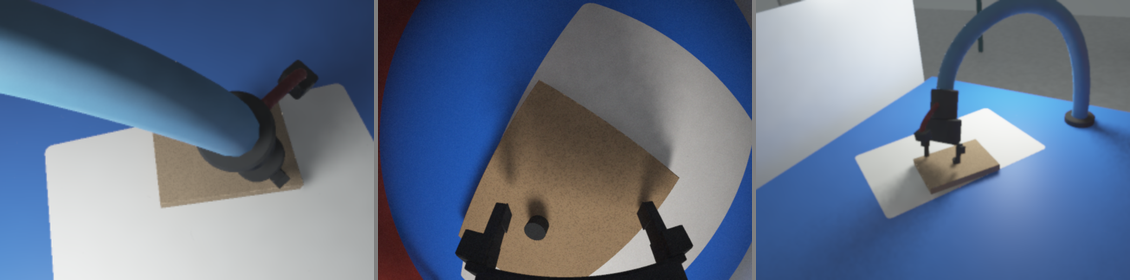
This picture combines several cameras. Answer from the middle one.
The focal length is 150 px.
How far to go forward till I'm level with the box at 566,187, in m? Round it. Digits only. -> 0.02
